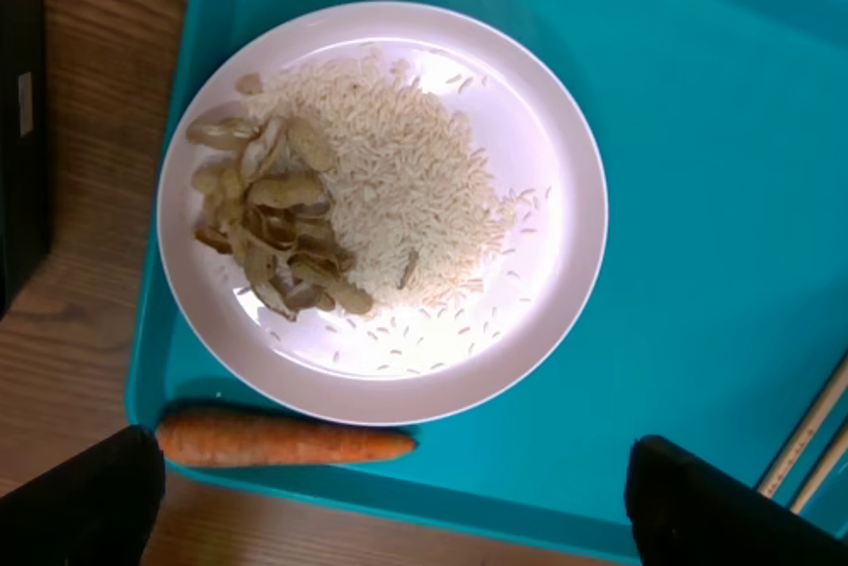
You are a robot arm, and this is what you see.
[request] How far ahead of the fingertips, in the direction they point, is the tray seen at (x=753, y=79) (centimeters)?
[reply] 17.1 centimeters.
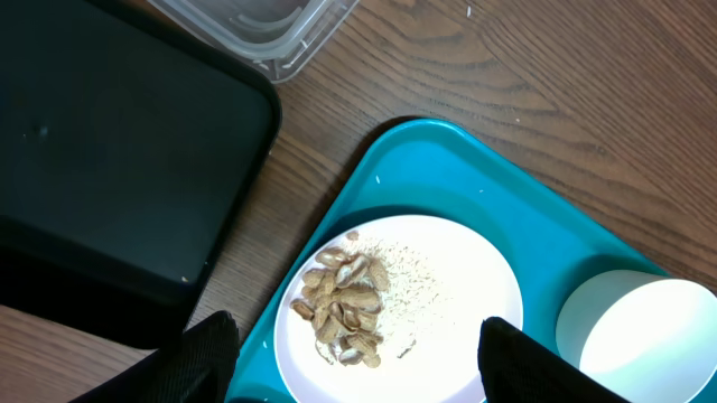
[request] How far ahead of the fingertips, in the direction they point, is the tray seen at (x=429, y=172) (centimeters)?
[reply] 17.4 centimeters.
